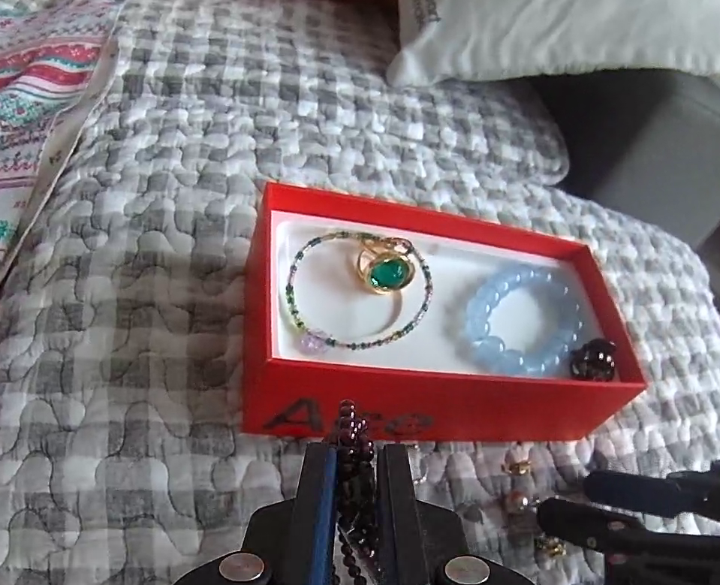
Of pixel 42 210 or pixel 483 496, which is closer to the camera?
pixel 483 496

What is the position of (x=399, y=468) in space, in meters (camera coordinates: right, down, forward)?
(0.008, 0.036, 0.111)

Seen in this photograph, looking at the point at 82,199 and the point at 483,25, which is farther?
the point at 483,25

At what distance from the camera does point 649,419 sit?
0.988ft

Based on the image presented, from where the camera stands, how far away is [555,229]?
0.394 m

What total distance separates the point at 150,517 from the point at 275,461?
5.7 cm

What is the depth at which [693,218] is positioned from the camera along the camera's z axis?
504mm

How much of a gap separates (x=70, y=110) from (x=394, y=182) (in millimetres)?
237

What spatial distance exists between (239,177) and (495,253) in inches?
6.01

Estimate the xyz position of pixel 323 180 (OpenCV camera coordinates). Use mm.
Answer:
(-23, -70, 341)

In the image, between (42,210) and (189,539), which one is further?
(42,210)

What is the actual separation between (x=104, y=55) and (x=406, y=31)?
268 mm

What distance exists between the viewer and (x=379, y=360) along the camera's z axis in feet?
0.746

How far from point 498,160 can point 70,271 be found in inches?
14.32

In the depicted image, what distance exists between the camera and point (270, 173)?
1.071ft

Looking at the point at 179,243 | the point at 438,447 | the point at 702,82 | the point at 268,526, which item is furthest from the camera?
the point at 702,82

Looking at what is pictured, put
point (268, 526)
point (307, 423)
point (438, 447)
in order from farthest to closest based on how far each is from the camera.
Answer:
1. point (438, 447)
2. point (307, 423)
3. point (268, 526)

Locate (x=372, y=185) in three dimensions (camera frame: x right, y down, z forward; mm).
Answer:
(8, -69, 353)

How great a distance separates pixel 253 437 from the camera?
0.731 ft

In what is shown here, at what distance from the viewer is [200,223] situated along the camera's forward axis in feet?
0.937

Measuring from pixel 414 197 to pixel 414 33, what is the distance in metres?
0.195

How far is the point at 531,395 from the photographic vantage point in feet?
0.731

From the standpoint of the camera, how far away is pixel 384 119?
445 millimetres
